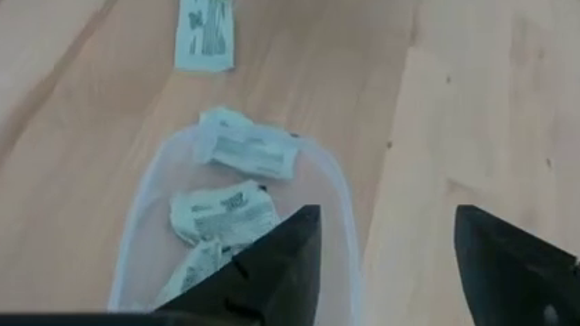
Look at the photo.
Q1. Based on this wrist cam shot, is the tub located at (334, 206) left of where the TCP is now?
A1. yes

Q2. Need depth of the tub located at (334, 206) from the camera. Give it in inches. Answer in a sentence.
A2. I'd say 10.3 inches.

